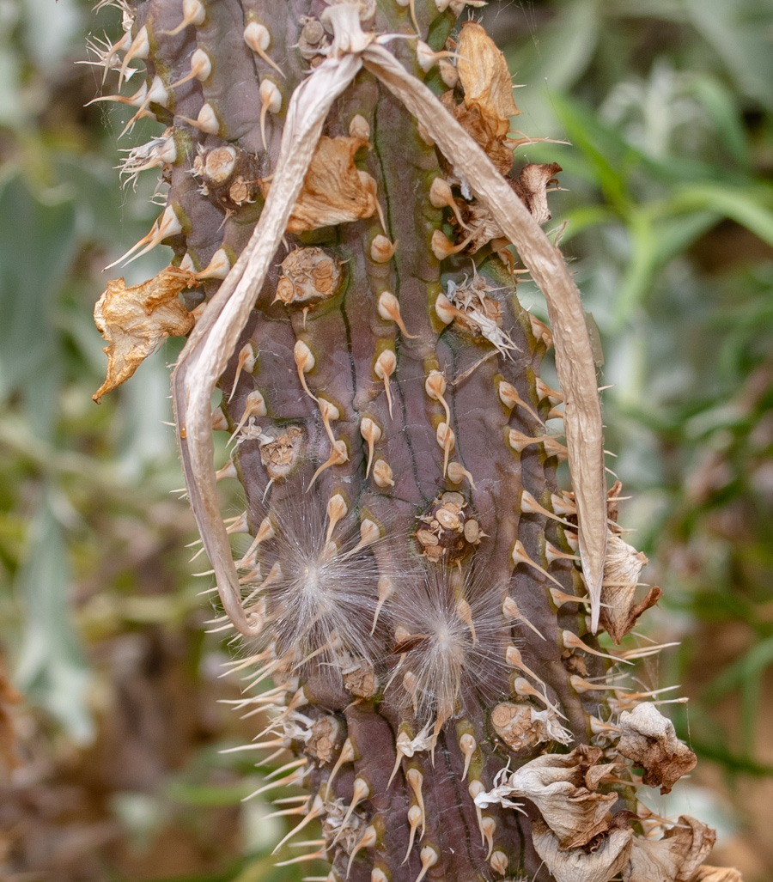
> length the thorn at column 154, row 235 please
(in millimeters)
12
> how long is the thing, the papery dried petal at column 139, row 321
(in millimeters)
21
